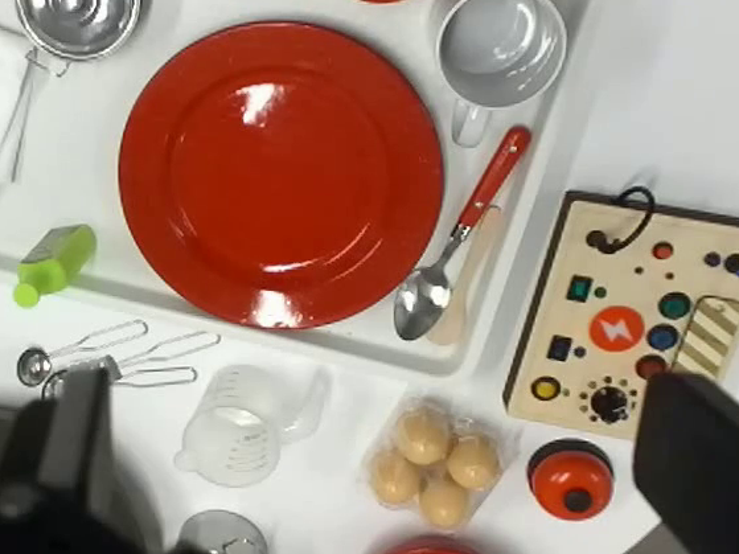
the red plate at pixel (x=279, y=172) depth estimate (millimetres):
778
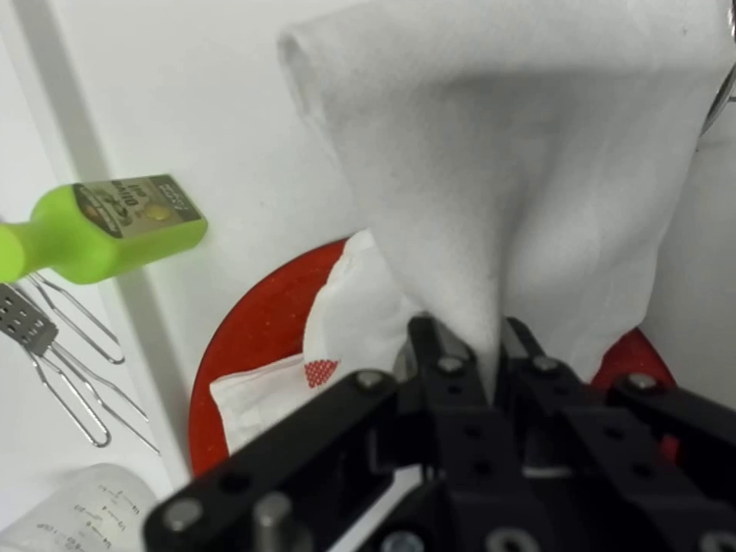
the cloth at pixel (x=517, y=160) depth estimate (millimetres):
176
